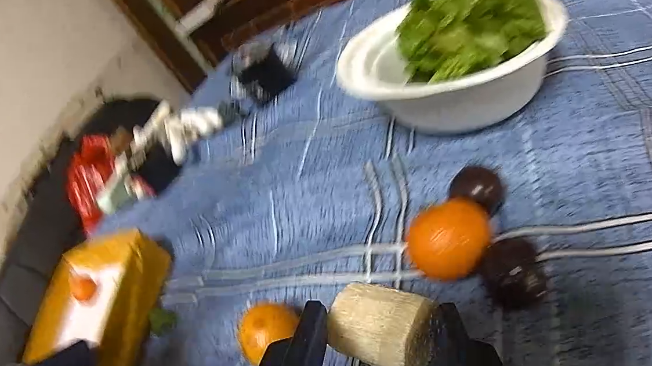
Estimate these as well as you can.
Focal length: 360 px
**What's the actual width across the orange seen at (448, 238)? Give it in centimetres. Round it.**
3 centimetres

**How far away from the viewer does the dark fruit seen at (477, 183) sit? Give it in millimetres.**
156 millimetres

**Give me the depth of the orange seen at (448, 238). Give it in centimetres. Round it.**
14 centimetres

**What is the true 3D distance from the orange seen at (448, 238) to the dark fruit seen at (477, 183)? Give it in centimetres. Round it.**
4 centimetres

